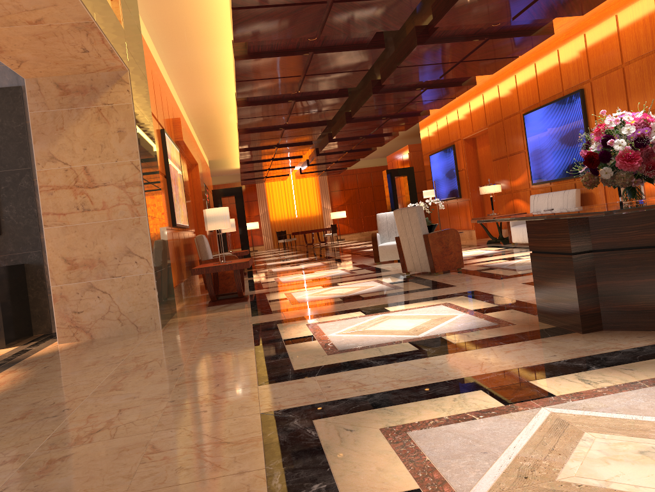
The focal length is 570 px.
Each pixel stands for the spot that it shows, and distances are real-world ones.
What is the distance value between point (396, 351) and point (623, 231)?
5.07 feet

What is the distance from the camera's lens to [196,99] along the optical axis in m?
13.3

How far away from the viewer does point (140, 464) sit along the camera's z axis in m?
2.27

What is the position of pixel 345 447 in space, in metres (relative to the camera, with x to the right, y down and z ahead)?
(0.07, 0.86, 2.18)

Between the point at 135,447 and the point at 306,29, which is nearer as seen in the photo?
the point at 135,447

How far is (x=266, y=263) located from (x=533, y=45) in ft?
31.7

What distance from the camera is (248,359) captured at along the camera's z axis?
3.96 metres

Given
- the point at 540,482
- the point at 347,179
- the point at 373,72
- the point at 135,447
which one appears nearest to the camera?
the point at 540,482

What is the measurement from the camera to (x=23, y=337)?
6.46 meters

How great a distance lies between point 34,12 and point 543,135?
908cm

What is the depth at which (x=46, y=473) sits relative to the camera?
2304 mm

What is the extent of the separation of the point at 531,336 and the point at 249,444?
2041 mm

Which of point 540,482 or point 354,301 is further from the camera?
point 354,301

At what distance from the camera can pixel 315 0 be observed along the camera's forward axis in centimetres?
614

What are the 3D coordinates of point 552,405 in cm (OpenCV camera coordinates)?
(93, 75, 234)

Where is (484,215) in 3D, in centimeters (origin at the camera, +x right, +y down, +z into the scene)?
(411, -20, 1482)

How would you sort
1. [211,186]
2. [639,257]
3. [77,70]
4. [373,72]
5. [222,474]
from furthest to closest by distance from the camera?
[211,186] > [373,72] > [77,70] > [639,257] > [222,474]

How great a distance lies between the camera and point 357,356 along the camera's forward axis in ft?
11.9

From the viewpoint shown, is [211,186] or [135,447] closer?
[135,447]

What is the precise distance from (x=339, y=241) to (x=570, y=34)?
19.6 meters

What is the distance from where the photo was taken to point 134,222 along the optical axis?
19.4ft

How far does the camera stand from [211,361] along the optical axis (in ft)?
13.2

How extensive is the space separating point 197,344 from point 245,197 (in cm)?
2574
